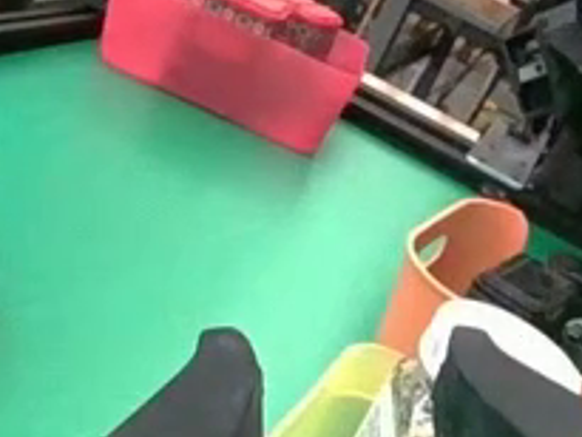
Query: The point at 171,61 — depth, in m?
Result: about 0.655 m
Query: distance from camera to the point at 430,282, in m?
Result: about 0.360 m
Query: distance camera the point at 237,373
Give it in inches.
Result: about 3.6 in
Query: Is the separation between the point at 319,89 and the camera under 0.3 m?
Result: nope
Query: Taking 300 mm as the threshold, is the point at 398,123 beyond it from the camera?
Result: yep
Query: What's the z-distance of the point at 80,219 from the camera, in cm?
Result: about 43.8 cm
